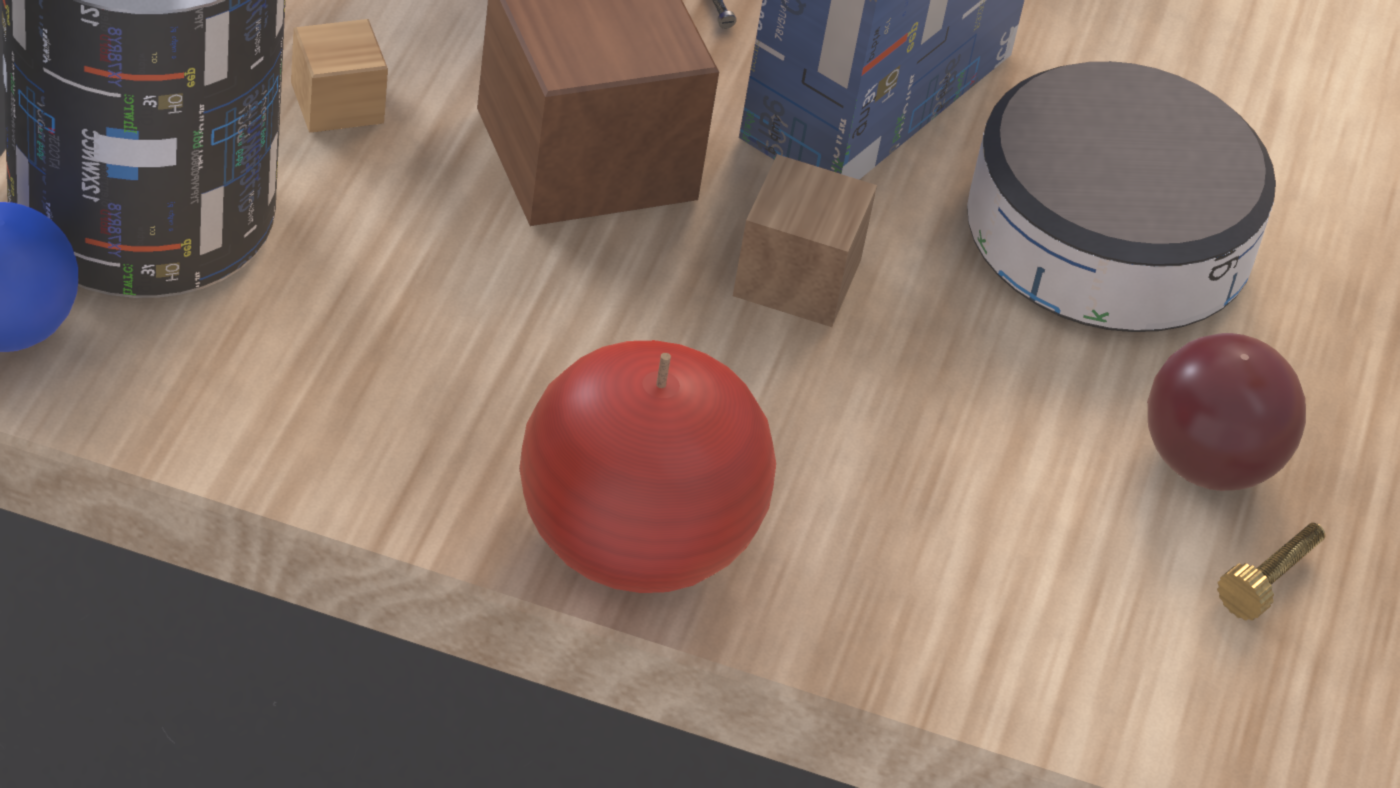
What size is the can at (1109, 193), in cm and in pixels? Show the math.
Real size ~ 8.4 cm
Opposite edges: (979, 151), (1260, 242)
Size in the image = sqrt((1260 - 979)**2 + (242 - 151)**2) = 295 px
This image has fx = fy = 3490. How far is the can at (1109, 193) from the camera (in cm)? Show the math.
Distance from the camera = focal length * real size / size in the image = 3490 * 8.4 / 295 = 99.4 cm
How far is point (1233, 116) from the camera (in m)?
1.013
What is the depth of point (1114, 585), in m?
0.928
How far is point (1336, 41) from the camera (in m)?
1.099
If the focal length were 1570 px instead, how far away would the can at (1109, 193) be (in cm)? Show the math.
Distance from the camera = focal length * real size / size in the image = 1570 * 8.4 / 295 = 44.7 cm
